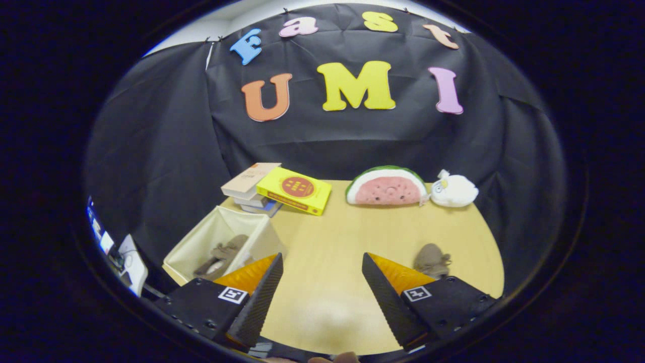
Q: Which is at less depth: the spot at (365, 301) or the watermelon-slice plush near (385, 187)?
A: spot at (365, 301)
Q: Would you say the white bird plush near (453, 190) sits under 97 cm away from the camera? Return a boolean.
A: True
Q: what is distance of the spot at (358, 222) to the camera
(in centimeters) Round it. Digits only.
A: 51
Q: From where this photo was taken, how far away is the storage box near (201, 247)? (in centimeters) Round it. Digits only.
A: 31
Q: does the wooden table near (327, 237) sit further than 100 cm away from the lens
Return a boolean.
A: False
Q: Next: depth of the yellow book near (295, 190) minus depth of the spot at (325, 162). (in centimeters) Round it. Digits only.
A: -29
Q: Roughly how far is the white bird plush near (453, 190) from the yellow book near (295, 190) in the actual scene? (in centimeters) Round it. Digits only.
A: 58
